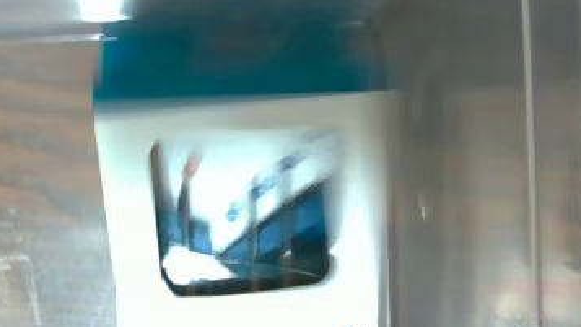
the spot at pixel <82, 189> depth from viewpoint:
18.1 centimeters
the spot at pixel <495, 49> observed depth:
18.8 centimeters
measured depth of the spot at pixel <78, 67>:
17.9 centimeters
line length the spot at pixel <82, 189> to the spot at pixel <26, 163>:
2.2 centimeters
